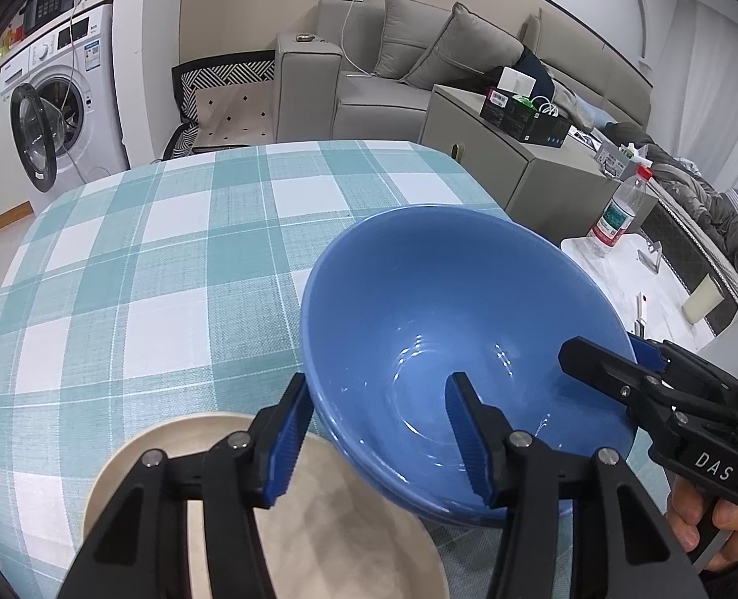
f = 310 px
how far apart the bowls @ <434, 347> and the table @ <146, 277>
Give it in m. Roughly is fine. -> My estimate is 0.25 m.
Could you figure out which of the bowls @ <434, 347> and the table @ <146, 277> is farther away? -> The table, by depth.
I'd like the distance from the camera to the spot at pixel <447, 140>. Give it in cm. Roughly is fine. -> It's roughly 68 cm from the lens.
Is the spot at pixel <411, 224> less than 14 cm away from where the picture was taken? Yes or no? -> no
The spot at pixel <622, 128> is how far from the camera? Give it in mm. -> Depth: 1050 mm.
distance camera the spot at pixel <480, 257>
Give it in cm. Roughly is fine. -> 19 cm from the camera.
